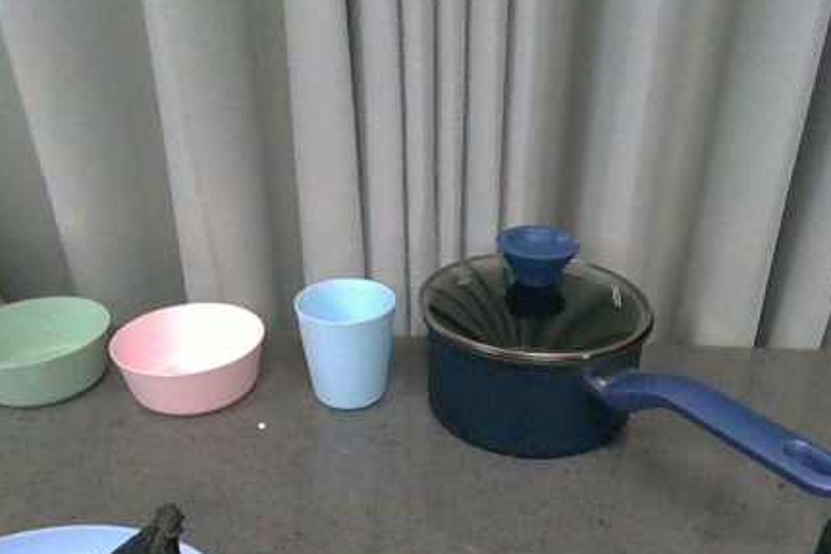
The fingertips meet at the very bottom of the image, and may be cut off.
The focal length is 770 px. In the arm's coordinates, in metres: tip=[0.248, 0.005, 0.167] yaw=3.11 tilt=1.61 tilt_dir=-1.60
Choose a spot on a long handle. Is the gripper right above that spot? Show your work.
Long handle: pixel (733, 429)
Spot straight below the gripper: below the image
Gap right in the image: about 0.148 m
Gap up in the image: about 0.266 m
Image right, in the arm's axes = (cos(yaw), sin(yaw)) = (cos(3.11), sin(3.11)) = (-1.000, 0.032)
Image up, in the arm's axes = (-sin(yaw), cos(yaw)) = (-0.032, -1.000)
Move = gap right * image right + gap up * image up = 0.148 * (-1.000, 0.032) + 0.266 * (-0.032, -1.000) = (-0.157, -0.261) m
Target = tip + move = (0.248, 0.005) + (-0.157, -0.261) = (0.091, -0.256) m
Distance to move = sqrt((-0.157)^2 + (-0.261)^2) = 0.305 m
Lined up (within 0.02 m)? 0.305 >= 0.02, so no
